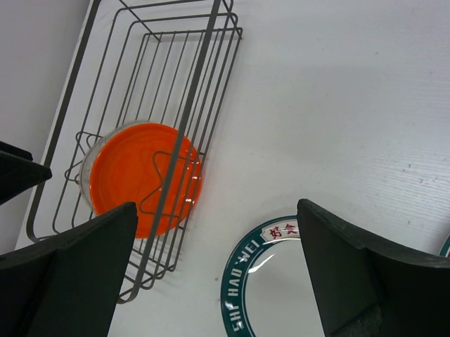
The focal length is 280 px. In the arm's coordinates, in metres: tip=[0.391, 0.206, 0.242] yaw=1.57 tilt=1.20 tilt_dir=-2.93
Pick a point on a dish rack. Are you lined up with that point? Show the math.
Dish rack: at (163, 71)
Spot straight below the gripper: (309, 227)
Offset right in the picture ≈ -0.226 m
Offset up in the picture ≈ 0.279 m
Picture right, in the arm's axes = (cos(yaw), sin(yaw)) = (cos(1.57), sin(1.57)) = (0.001, 1.000)
Picture up, in the arm's axes = (-sin(yaw), cos(yaw)) = (-1.000, 0.001)
Move = offset right · picture right + offset up · picture up = -0.226 · (0.001, 1.000) + 0.279 · (-1.000, 0.001) = (-0.279, -0.226) m
New position = tip + move = (0.391, 0.206) + (-0.279, -0.226) = (0.112, -0.020) m
Length of the move = √((-0.279)² + (-0.226)²) = 0.359 m
Lined up (within 0.02 m)? 0.359 ≥ 0.02, so no
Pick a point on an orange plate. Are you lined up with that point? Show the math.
Orange plate: at (130, 166)
Spot straight below the gripper: (309, 227)
Offset right in the picture ≈ -0.184 m
Offset up in the picture ≈ 0.075 m
Picture right, in the arm's axes = (cos(yaw), sin(yaw)) = (cos(1.57), sin(1.57)) = (0.001, 1.000)
Picture up, in the arm's axes = (-sin(yaw), cos(yaw)) = (-1.000, 0.001)
Move = offset right · picture right + offset up · picture up = -0.184 · (0.001, 1.000) + 0.075 · (-1.000, 0.001) = (-0.075, -0.184) m
New position = tip + move = (0.391, 0.206) + (-0.075, -0.184) = (0.316, 0.022) m
Length of the move = √((-0.075)² + (-0.184)²) = 0.199 m
Lined up (within 0.02 m)? 0.199 ≥ 0.02, so no
